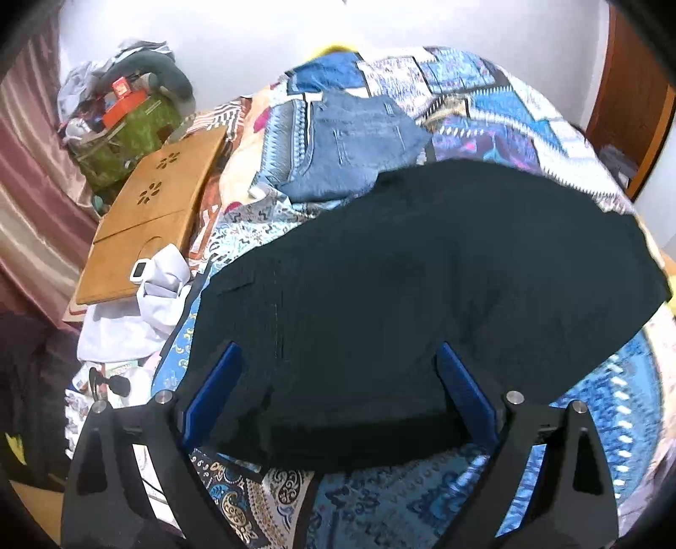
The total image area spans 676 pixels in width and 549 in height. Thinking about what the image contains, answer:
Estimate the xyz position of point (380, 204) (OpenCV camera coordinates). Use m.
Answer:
(0.038, -0.064, 0.237)

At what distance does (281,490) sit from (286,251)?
20.3cm

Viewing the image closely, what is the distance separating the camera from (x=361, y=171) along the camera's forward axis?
1.215 ft

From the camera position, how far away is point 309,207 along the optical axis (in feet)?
1.136

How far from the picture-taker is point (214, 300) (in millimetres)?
248

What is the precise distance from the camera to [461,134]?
0.292 metres

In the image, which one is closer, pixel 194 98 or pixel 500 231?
pixel 500 231

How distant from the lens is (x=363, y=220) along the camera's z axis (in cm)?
22.9

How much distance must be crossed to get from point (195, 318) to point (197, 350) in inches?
2.18

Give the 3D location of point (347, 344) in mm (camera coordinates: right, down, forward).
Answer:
(5, 45, 159)

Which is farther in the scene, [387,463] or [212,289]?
[212,289]

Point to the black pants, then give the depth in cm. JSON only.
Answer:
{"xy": [421, 270], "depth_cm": 17.0}

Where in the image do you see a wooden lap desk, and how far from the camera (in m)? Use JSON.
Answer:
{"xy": [156, 210], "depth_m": 0.423}

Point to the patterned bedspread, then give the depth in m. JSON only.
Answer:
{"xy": [498, 110], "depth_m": 0.333}

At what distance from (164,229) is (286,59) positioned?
1.273m

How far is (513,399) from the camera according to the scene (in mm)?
61

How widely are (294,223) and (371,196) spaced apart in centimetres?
10.7

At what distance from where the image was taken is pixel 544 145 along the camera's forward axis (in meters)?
0.312

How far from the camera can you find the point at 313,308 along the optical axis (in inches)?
7.53

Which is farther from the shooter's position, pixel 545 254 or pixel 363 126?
pixel 363 126
